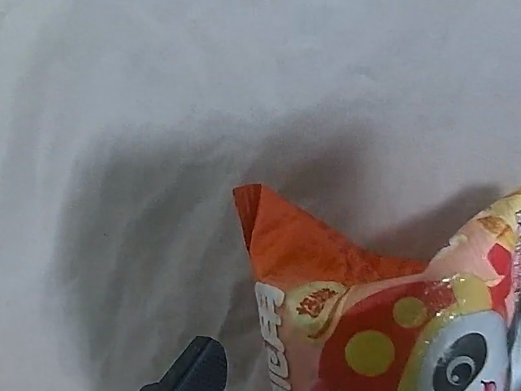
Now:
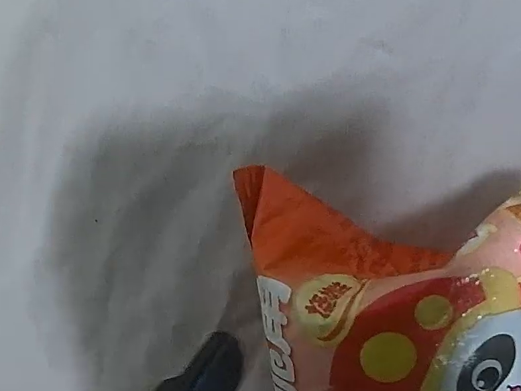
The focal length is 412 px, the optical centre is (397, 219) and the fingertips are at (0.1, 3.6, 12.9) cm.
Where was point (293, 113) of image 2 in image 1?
[287, 135]
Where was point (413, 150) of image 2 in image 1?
[398, 167]
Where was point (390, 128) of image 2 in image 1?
[375, 148]
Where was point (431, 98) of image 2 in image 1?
[413, 119]
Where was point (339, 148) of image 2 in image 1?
[329, 167]
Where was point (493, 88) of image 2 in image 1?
[470, 109]
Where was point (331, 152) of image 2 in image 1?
[322, 171]
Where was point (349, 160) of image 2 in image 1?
[339, 178]
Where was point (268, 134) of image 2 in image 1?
[265, 154]
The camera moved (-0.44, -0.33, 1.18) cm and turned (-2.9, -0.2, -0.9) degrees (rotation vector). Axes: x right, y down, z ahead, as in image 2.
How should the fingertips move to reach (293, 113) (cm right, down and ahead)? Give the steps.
Same point in image 1: (287, 135)
Lens distortion: small
With the camera's turn undone = (287, 135) rotated by (2.9, 0.2, 0.9) degrees = (289, 111)
Disparity in x = 289 - 293 = -4 px, too small to triangulate
Depth ≈ 13.4 cm
Right of the camera ≈ -3.5 cm
Down from the camera ≈ -3.6 cm
Offset = (right, down, depth) - fingertips = (-3.5, -3.6, 13.4) - (0.1, 3.6, 12.9) = (-3.6, -7.2, 0.5) cm
Would the fingertips close on that exact spot? no
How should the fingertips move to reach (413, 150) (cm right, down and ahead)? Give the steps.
Same point in image 1: (398, 167)
Lens distortion: small
With the camera's turn undone = (398, 167) rotated by (2.9, 0.2, 0.9) degrees = (400, 146)
Disparity in x = 400 - 413 = -13 px
Pixels from centre = 400 - 397 = 3 px
Depth = (focal length × move right - pixels from centre × move ahead) / disparity = (412 × (-0.44) - 3 × 1.18) / (-13) = (-181.28 - 3.54) / (-13) = -184.82 / (-13) = 14.2 cm
Right of the camera = (x - centre x) × depth / focal length = (413 - 397) × 14.2 / 412 = 0.6 cm
Down from the camera = (y - centre y) × depth / focal length = (150 - 219) × 14.2 / 412 = -2.4 cm
Offset = (right, down, depth) - fingertips = (0.6, -2.4, 14.2) - (0.1, 3.6, 12.9) = (0.5, -6.0, 1.3) cm
Would the fingertips close on that exact spot? no
